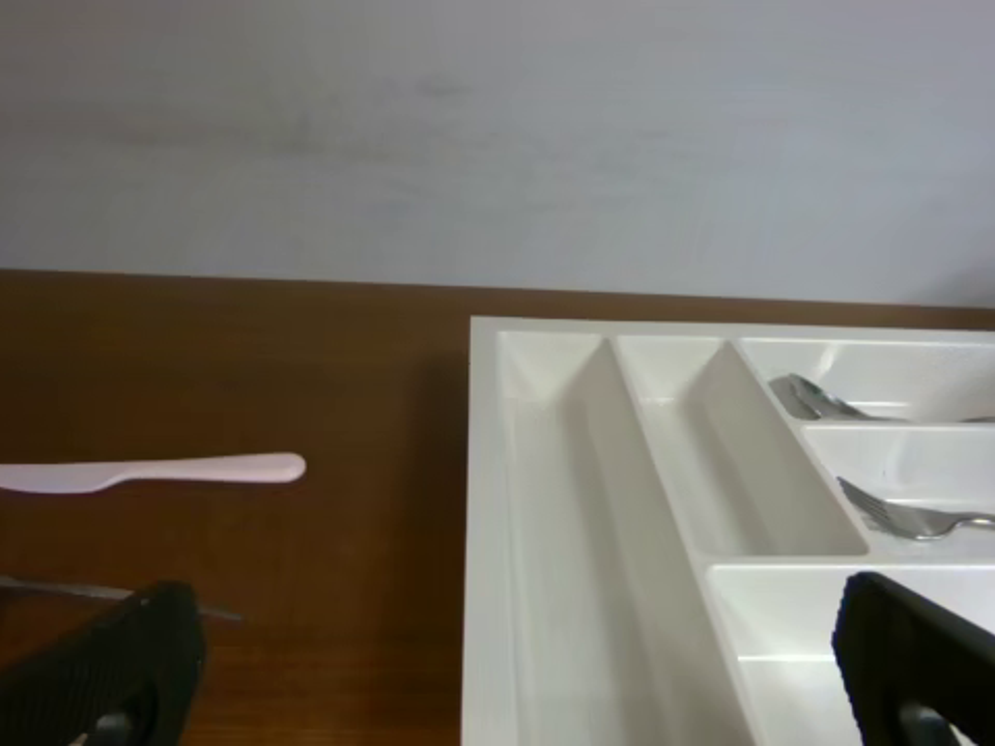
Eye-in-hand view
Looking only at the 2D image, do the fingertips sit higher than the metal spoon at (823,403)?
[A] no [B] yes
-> [A] no
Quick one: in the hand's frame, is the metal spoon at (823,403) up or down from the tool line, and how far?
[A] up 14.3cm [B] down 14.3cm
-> [B] down 14.3cm
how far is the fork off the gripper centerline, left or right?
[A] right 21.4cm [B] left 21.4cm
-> [A] right 21.4cm
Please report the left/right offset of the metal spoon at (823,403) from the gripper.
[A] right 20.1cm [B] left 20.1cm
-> [A] right 20.1cm
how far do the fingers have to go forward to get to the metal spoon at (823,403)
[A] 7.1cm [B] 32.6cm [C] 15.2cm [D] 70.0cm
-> [B] 32.6cm
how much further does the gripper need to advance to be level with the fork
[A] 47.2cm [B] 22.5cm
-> [B] 22.5cm
